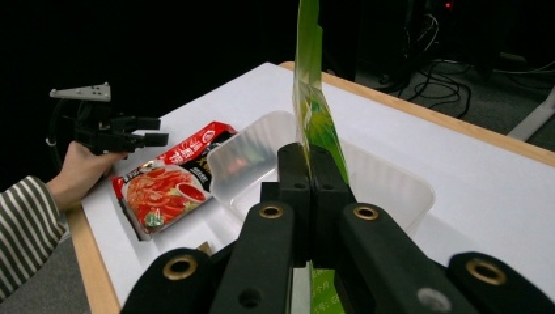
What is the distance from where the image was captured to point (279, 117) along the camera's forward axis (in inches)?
15.53

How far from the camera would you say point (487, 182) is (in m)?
0.359

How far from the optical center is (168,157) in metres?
0.467

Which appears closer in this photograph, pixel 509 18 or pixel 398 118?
pixel 398 118

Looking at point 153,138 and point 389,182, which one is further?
point 153,138

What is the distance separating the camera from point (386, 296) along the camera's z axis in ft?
0.167

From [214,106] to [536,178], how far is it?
1.788ft

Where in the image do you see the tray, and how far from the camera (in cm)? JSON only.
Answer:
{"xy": [386, 182], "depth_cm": 30.3}

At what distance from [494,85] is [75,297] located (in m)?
2.216

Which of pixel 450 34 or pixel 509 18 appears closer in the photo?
pixel 509 18

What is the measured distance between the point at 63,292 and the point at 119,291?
40.83 inches

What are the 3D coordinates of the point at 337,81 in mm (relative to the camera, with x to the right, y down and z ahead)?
(132, -166, 618)

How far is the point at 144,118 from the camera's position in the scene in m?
0.521

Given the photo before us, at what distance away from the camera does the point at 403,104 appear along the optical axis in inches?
20.98

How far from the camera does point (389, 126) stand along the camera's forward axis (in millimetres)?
468

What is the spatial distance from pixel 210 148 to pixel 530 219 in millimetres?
432

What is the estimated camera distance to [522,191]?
34.1cm

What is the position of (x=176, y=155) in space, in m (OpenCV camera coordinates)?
(-0.167, -0.005, 0.471)

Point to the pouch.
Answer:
(309, 98)
